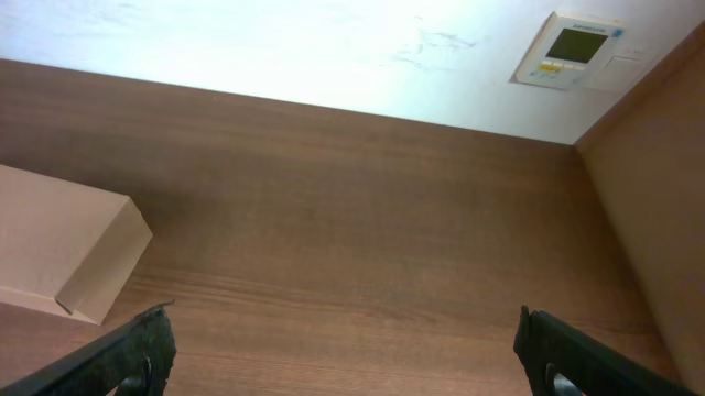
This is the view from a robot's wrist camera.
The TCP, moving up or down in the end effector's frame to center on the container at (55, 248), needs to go 136mm down.
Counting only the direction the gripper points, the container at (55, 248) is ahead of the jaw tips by 248mm.
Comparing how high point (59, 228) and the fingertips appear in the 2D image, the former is higher.
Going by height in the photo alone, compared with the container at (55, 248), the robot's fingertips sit lower.
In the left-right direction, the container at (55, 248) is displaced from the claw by 317mm to the left.
